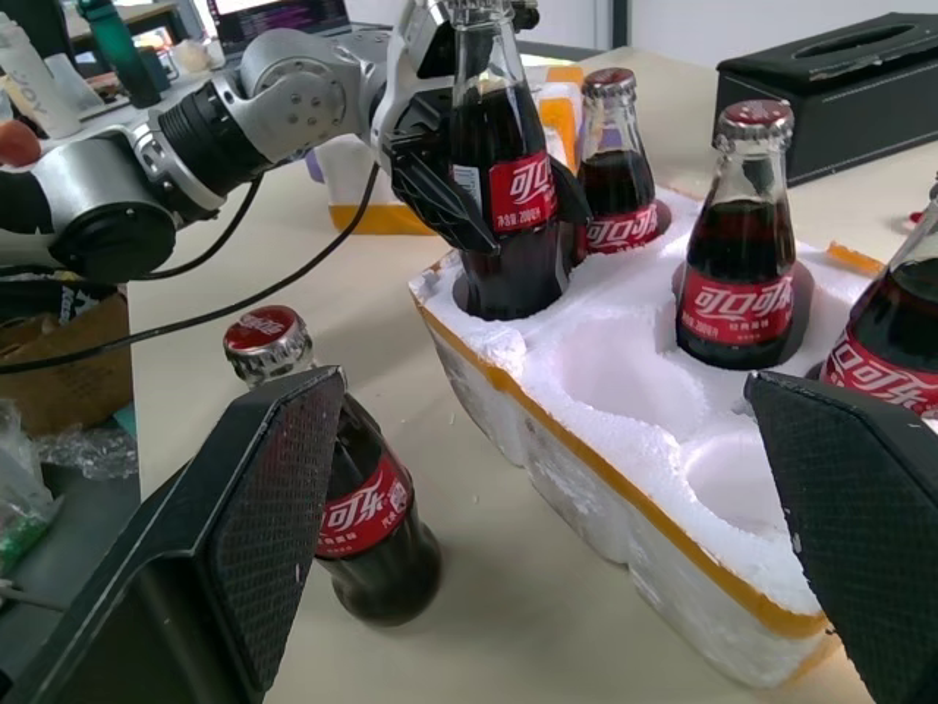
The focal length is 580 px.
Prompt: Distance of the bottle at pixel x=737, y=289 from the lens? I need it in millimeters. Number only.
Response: 253

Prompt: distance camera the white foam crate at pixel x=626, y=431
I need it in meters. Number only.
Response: 0.228

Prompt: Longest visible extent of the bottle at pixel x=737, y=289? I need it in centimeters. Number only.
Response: 11.8

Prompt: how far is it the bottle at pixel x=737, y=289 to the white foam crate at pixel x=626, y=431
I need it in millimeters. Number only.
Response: 86

